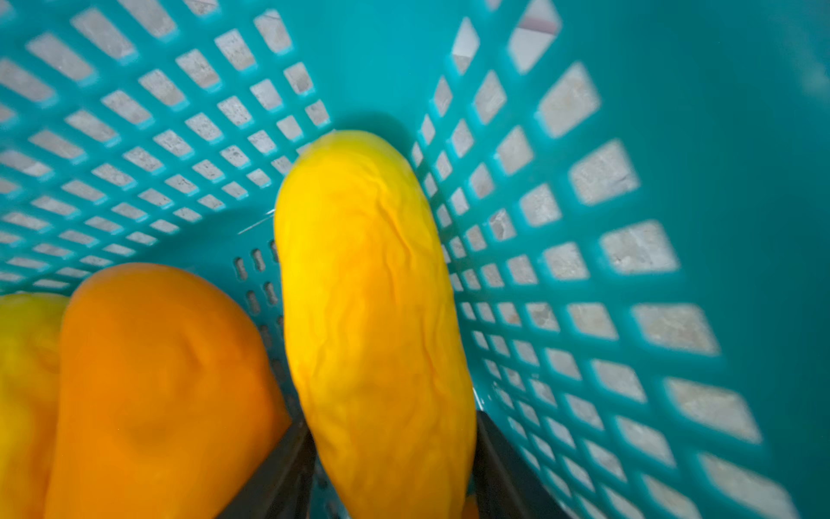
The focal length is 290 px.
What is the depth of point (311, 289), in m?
0.077
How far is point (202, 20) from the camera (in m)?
0.070
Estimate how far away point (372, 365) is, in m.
0.074
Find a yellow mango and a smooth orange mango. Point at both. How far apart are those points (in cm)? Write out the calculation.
Yellow mango: at (373, 288), depth ≈ 7.6 cm
Smooth orange mango: at (152, 381), depth ≈ 8.4 cm
Offset across the image ≈ 6.9 cm
Depth offset = 8.4 − 7.6 = 0.8 cm
Distance = √(offset across the image² + depth offset²) = √(6.9² + 0.8²) = 6.9 cm
